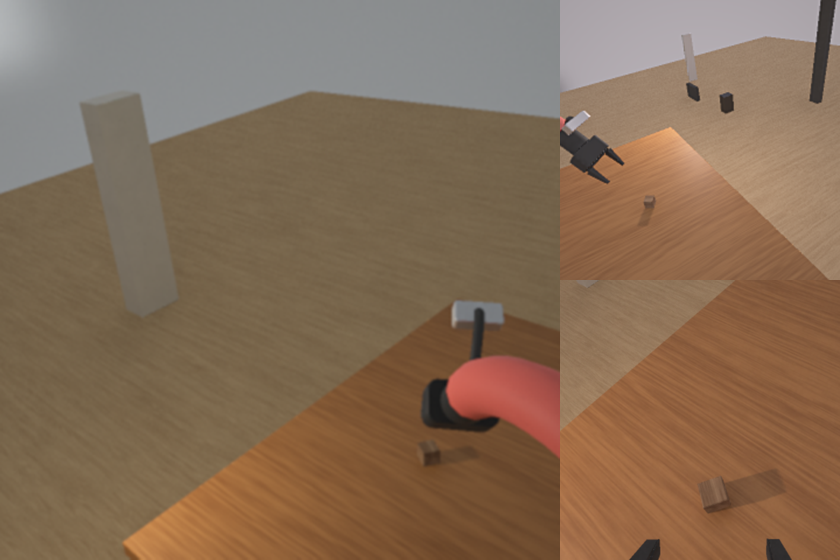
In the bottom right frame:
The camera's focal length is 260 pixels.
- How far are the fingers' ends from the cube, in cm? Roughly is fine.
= 13
